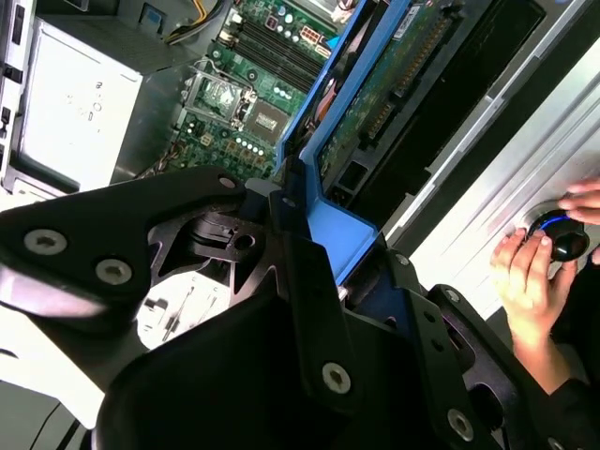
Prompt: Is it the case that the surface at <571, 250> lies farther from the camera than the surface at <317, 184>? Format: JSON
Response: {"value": true}

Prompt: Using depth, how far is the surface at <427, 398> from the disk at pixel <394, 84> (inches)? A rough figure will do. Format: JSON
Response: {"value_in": 4}

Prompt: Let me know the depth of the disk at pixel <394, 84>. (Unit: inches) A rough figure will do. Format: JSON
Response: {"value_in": 5}

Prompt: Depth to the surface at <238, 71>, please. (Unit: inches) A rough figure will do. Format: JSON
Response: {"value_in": 16}

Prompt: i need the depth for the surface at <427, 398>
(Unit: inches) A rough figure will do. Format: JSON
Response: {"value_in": 3}

